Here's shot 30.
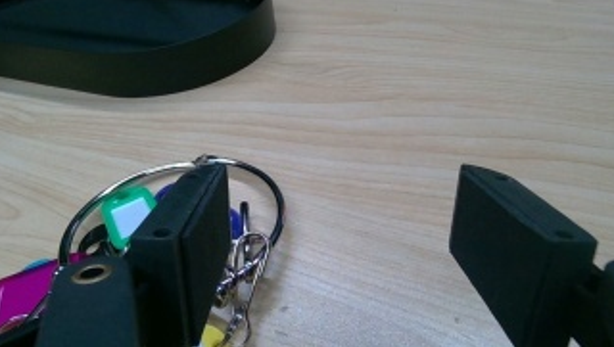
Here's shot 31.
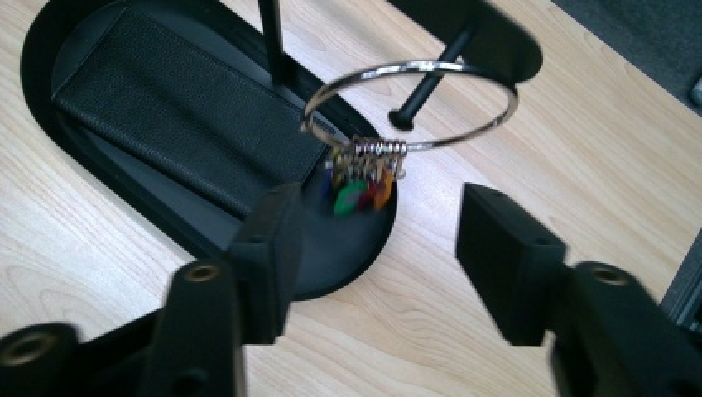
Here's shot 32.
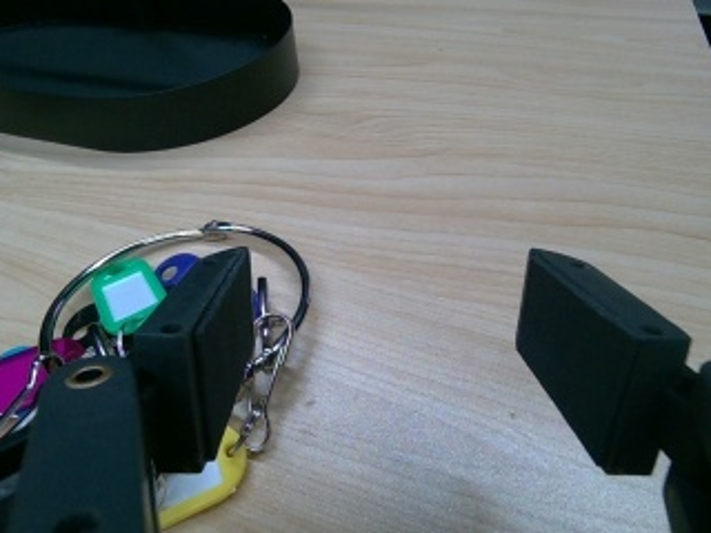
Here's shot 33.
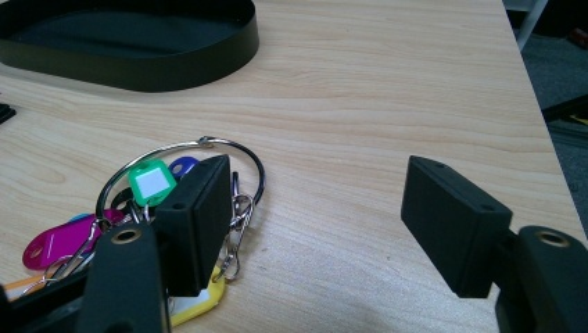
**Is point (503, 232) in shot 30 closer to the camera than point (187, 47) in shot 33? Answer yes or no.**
yes

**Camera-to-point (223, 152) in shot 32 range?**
23.9 cm

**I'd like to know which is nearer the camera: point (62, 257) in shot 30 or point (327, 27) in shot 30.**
point (62, 257) in shot 30

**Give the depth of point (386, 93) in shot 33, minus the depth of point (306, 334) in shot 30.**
9.1 cm

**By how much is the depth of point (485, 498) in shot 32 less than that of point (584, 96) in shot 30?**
9.9 cm

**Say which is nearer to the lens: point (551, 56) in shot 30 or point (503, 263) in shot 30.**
point (503, 263) in shot 30

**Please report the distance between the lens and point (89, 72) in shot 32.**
31.3 cm

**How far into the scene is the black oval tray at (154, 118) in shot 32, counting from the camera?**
23.1 cm

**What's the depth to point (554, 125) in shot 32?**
24.1 cm

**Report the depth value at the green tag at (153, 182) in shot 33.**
16.5 cm

